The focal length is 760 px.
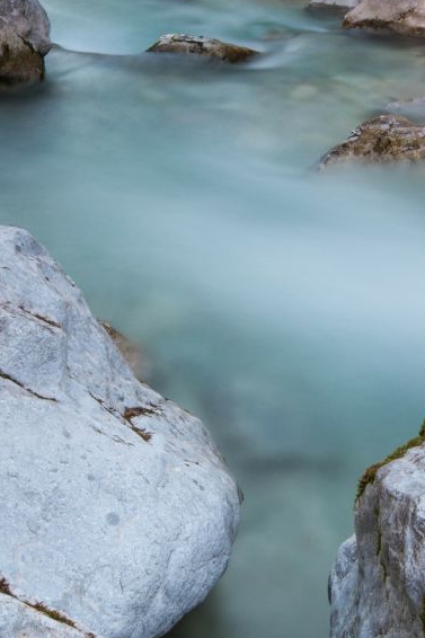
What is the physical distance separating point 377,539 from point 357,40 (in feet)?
43.4

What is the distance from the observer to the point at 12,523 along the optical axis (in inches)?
113

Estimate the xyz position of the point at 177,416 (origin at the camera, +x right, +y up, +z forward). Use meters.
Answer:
(-0.19, -0.54, 4.16)

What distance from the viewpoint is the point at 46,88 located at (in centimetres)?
1152

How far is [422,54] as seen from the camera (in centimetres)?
1344

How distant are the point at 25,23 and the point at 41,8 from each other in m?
0.58

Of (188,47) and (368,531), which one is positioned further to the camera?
(188,47)

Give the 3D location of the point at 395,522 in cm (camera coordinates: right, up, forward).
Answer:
(61, -68, 254)

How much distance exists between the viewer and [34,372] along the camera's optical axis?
11.0 feet

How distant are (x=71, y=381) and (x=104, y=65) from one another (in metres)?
10.2

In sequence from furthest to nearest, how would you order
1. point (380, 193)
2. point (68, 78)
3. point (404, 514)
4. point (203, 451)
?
point (68, 78), point (380, 193), point (203, 451), point (404, 514)

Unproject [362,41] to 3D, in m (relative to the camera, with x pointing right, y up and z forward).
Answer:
(2.81, 5.21, 14.23)

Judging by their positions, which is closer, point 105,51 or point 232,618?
point 232,618

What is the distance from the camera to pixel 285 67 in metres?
12.8

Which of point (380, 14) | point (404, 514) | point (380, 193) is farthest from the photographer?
point (380, 14)

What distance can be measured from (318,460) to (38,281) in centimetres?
228

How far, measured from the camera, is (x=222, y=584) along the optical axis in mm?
4005

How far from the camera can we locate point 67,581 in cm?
283

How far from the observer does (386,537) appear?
2601mm

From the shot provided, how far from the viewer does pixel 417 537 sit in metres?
2.39

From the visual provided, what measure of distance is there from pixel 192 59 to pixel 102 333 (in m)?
9.62

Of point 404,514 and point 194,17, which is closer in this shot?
point 404,514

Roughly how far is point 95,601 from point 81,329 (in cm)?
148
